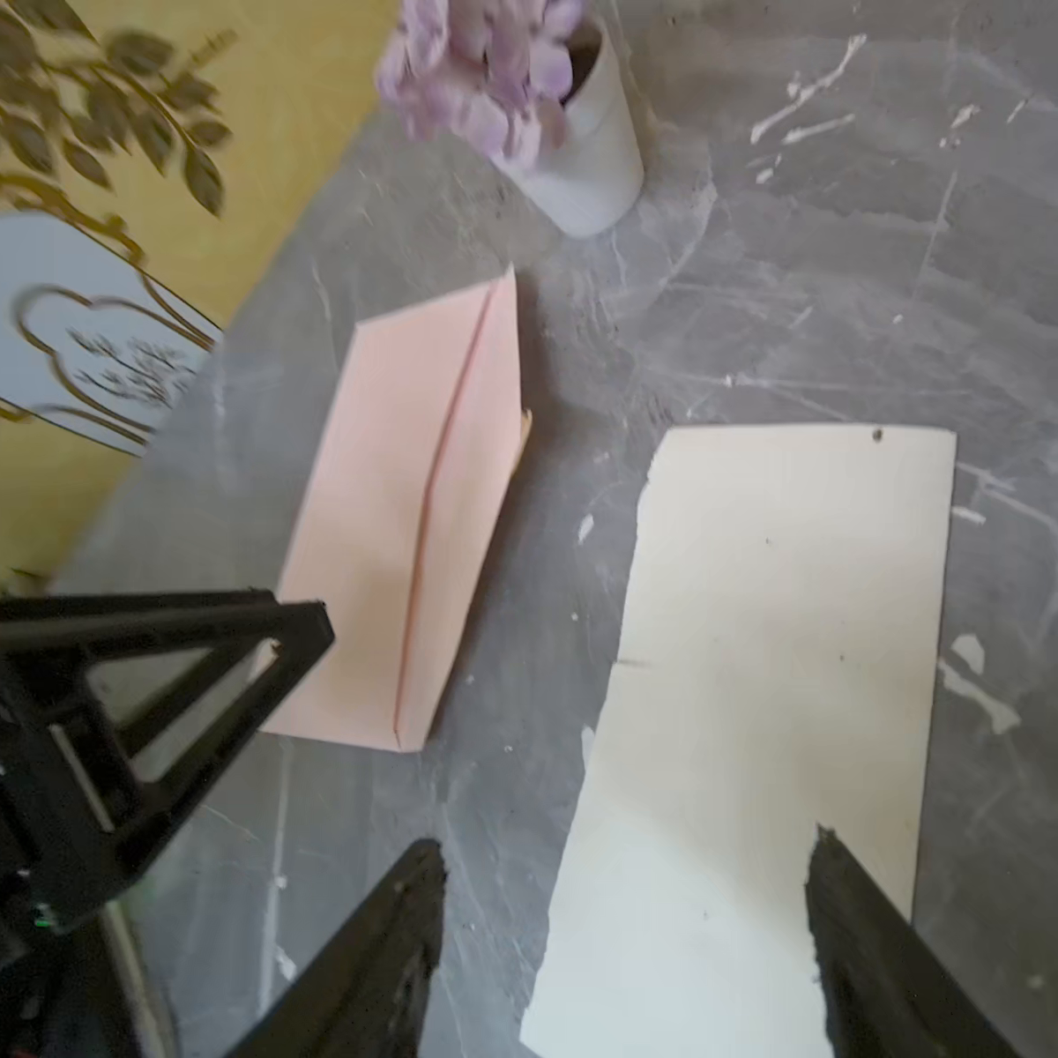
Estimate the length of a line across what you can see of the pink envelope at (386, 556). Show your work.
Real size ≈ 22.5 cm
Opposite edges: (331, 740), (468, 288)
Size in the image = √((468 - 331)² + (740 - 288)²) = 472 px
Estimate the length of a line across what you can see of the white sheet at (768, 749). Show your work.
Real size ≈ 9.7 cm
Opposite edges: (602, 712), (922, 785)
Size in the image = √((922 - 602)² + (785 - 712)²) = 328 px
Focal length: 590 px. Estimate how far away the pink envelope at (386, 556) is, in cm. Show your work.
Depth = focal length × real size / size in the image = 590 × 22.5 / 472 = 28.1 cm
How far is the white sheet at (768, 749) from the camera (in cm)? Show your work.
Depth = focal length × real size / size in the image = 590 × 9.7 / 328 = 17.4 cm
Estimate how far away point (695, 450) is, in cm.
22.6
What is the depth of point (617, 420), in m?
0.25
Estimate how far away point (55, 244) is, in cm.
41.2
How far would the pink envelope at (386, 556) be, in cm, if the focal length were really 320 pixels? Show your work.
Depth = focal length × real size / size in the image = 320 × 22.5 / 472 = 15.3 cm
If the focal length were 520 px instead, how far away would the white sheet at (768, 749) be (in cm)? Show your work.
Depth = focal length × real size / size in the image = 520 × 9.7 / 328 = 15.4 cm
